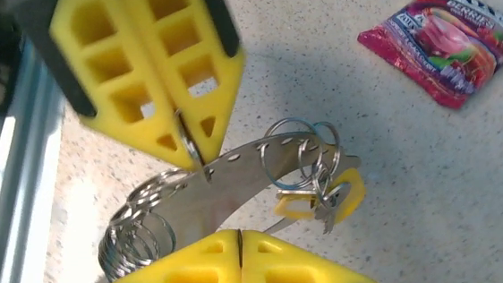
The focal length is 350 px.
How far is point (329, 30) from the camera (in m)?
0.408
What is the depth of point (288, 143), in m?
0.112
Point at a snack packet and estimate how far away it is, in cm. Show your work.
Pixel: (447, 39)
Edges: (406, 6), (493, 73)
Size in the image = √((493 - 406)² + (73 - 6)²) = 110 px
True size ≈ 11.3 cm
Distance from the camera = focal length × true size / size in the image = 350 × 11.3 / 110 = 36.0 cm
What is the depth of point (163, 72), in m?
0.096
